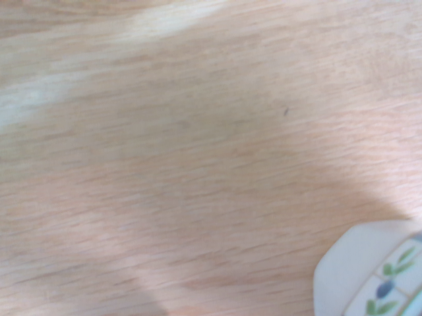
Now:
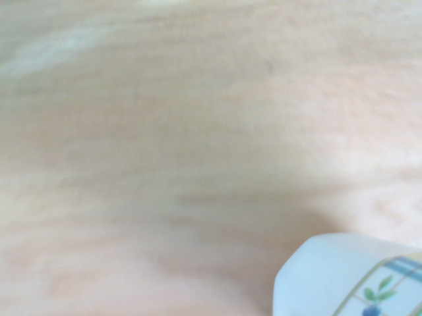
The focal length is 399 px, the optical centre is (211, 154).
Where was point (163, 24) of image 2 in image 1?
[149, 65]
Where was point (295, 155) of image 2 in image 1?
[323, 215]
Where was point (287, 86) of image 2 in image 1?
[307, 131]
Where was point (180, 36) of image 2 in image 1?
[172, 79]
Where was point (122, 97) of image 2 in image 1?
[105, 159]
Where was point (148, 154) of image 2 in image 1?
[142, 227]
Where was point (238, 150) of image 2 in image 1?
[253, 213]
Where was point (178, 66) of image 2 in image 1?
[172, 115]
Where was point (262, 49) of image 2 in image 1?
[273, 88]
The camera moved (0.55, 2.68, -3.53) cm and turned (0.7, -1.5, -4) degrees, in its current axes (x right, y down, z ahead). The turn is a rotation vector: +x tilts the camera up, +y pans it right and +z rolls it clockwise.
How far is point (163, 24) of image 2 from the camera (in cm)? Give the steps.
Match in image 1: (149, 65)
Lens distortion: small
Without the rotation = (149, 65) rotated by (-0.7, 1.5, 4) degrees = (166, 67)
Parallax in y = 67 - 24 = 43 px
Pixels from centre = 67 - 154 = -87 px
Depth = (focal length * move down - pixels from centre * move ahead) / parallax = (399 * 2.68 - (-87) * (-3.53)) / 43 = (1069.32 - 307.11) / 43 = 762.21 / 43 = 17.7 cm
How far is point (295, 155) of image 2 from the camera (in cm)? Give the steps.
Match in image 1: (323, 215)
Lens distortion: small
Without the rotation = (323, 215) rotated by (-0.7, 1.5, 4) degrees = (330, 229)
Parallax in y = 229 - 155 = 74 px
Pixels from centre = 229 - 154 = 75 px
Depth = (focal length * move down - pixels from centre * move ahead) / parallax = (399 * 2.68 - 75 * (-3.53)) / 74 = (1069.32 - (-264.75)) / 74 = 1334.07 / 74 = 18.0 cm
